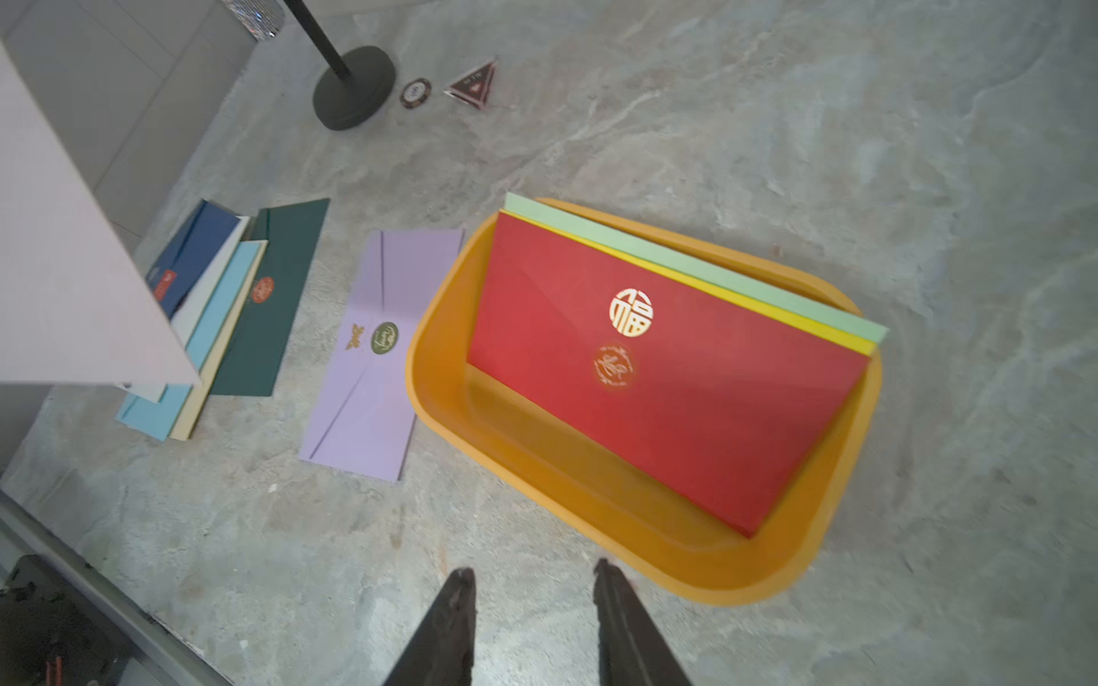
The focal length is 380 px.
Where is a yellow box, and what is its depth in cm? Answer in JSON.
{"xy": [546, 444], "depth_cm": 28.1}
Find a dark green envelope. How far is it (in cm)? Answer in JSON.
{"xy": [287, 227], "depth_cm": 45.7}
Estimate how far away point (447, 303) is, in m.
0.277
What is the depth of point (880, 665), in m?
0.197
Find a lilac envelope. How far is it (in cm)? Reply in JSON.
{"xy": [363, 415], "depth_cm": 33.9}
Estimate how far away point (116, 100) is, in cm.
54.7
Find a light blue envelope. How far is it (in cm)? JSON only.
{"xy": [150, 418], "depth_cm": 41.9}
